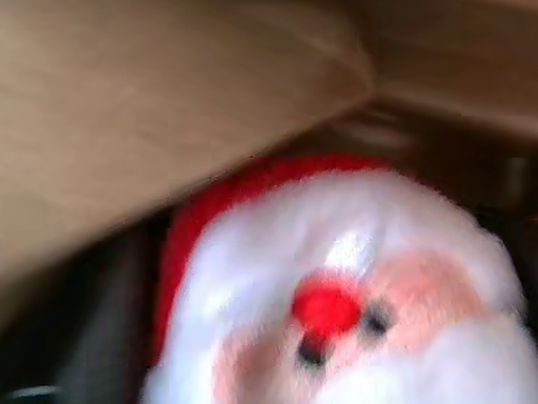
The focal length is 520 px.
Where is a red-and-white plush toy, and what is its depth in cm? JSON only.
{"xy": [344, 348], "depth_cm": 6.7}
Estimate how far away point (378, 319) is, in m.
0.069
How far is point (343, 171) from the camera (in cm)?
8.0
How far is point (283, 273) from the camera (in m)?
0.072
